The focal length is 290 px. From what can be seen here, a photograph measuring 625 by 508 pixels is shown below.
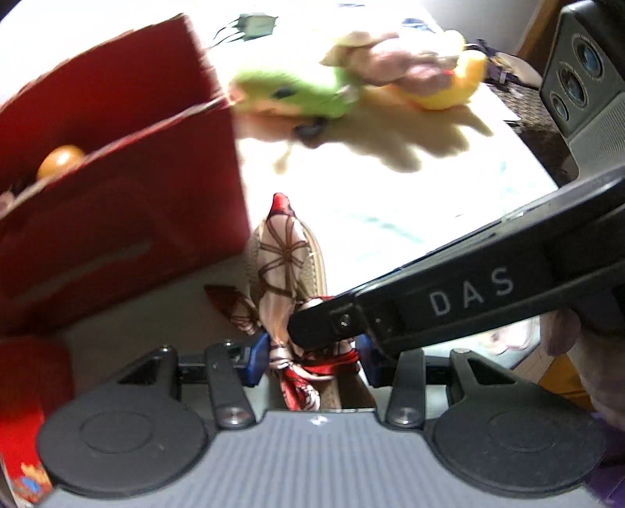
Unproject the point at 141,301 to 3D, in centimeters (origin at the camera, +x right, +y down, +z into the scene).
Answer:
(-13.7, 3.1, 19.0)

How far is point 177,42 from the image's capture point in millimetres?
197

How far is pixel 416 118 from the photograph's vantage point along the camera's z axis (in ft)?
1.034

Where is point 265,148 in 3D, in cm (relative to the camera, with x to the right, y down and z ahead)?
(-5.6, -10.9, 26.5)

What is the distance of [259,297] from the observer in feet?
0.441

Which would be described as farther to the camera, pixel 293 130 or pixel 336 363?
pixel 293 130

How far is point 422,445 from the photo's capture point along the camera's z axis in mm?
51

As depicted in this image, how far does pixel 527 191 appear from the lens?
297 mm

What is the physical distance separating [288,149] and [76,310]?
243 mm

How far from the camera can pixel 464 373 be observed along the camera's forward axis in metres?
0.076

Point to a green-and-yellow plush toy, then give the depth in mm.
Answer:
[296, 90], 251 mm

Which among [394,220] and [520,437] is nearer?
[520,437]

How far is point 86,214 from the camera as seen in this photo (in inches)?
4.77

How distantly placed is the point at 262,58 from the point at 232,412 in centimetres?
29.4

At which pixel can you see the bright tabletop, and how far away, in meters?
[390,203], 0.251 meters

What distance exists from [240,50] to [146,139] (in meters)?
0.376

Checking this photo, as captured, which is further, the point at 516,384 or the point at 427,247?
the point at 427,247

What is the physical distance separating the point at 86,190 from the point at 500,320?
0.178m

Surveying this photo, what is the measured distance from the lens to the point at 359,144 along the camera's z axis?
0.923 feet
